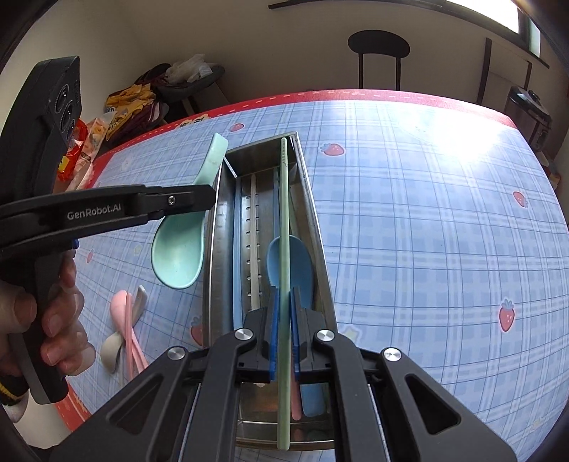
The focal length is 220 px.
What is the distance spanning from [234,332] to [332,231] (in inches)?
5.84

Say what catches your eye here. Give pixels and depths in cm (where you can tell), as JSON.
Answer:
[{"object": "green spoon", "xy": [177, 256]}, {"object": "green chopstick", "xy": [283, 227], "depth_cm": 13.5}, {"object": "metal tray", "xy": [318, 246], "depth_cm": 15.5}]

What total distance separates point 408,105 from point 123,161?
66.5 centimetres

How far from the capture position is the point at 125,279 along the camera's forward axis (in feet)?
0.812

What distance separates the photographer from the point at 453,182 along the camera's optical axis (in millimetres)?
191

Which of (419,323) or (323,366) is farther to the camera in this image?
(419,323)

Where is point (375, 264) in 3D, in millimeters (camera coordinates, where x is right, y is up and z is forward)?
(80, -24, 178)

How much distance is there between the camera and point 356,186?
0.725 feet

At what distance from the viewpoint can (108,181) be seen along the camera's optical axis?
42.7cm

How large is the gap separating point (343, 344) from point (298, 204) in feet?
0.452

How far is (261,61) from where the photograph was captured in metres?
0.820

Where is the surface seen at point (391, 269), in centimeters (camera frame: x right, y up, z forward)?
(9.3, -2.8, 17.2)

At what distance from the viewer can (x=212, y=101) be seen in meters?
1.009

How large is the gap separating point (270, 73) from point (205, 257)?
1.094m

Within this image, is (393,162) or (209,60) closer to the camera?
(393,162)

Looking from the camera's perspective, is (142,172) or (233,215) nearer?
(233,215)

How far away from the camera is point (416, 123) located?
246mm

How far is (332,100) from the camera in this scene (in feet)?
1.040
